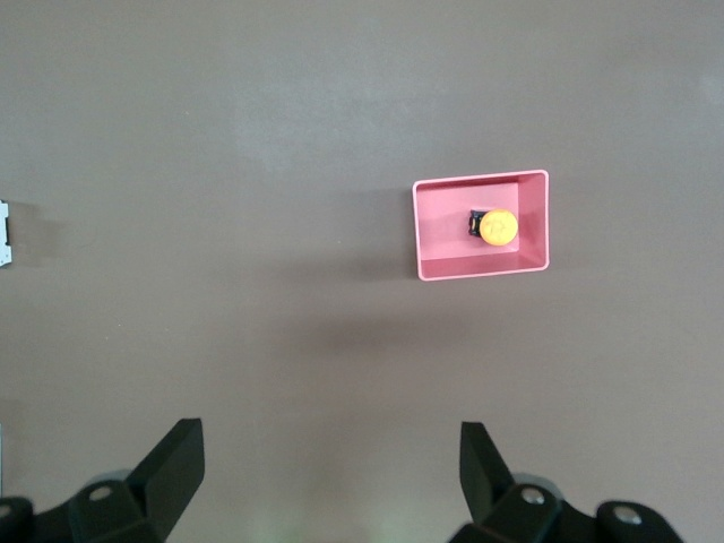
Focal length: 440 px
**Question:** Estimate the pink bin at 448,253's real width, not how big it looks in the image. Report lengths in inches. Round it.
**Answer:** From the image, the width of the pink bin at 448,253 is estimated at 6 in.

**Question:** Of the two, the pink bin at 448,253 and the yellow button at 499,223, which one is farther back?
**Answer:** Of the pink bin at 448,253 and the yellow button at 499,223, the more distant from the viewpoint is the pink bin.

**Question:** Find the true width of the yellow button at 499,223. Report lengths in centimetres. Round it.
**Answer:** The yellow button at 499,223 measures 4 cm across.

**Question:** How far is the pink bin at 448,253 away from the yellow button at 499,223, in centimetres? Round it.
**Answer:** Between the pink bin at 448,253 and the yellow button at 499,223, the distance is 10 cm.

